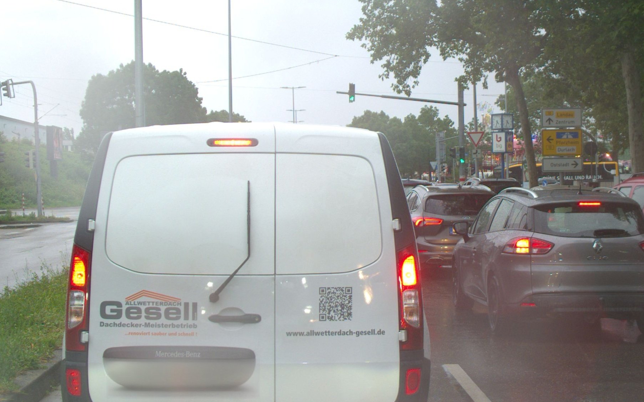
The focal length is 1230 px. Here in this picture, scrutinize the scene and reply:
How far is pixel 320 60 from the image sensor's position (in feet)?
18.2

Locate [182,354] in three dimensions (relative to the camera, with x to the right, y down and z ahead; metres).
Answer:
(-0.62, 0.68, 5.48)

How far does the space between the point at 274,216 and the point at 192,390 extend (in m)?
0.85

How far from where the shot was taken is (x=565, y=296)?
11.4 m

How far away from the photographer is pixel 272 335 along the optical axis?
5482 millimetres

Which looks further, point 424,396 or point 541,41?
point 541,41

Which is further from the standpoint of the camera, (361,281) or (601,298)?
(601,298)

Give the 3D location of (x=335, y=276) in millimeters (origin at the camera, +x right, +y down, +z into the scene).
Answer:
(60, 335, 5489)

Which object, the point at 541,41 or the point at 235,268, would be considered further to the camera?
the point at 541,41

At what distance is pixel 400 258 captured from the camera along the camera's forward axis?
555 cm

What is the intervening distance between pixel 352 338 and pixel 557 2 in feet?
111

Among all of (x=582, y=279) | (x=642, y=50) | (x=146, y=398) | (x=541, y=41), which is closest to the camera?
(x=146, y=398)

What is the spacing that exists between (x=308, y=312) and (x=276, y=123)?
33.9 inches

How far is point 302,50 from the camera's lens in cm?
548

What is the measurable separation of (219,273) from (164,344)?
1.31 ft

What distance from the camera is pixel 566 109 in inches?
1713

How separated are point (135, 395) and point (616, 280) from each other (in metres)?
6.88

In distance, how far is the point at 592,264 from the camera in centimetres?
1138

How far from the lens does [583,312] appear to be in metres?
11.3

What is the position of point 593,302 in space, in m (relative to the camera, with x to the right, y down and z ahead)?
(2.51, 0.93, 11.35)

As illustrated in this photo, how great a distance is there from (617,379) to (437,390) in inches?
244

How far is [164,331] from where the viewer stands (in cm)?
548

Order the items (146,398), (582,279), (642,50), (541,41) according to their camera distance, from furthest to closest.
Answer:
(541,41)
(642,50)
(582,279)
(146,398)
